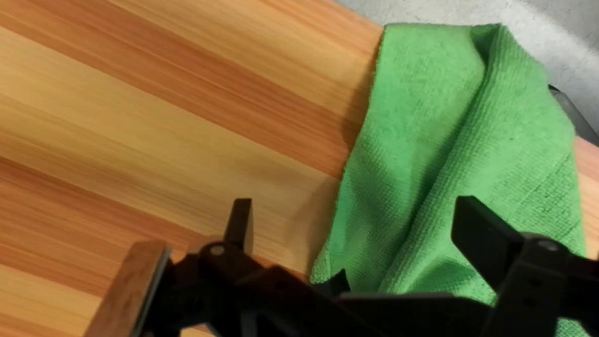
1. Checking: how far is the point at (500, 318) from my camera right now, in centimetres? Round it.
About 8 cm.
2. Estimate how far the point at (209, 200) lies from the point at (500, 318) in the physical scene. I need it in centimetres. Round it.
About 16 cm.
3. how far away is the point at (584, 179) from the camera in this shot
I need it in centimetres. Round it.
About 22 cm.
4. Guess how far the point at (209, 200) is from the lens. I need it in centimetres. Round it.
About 21 cm.
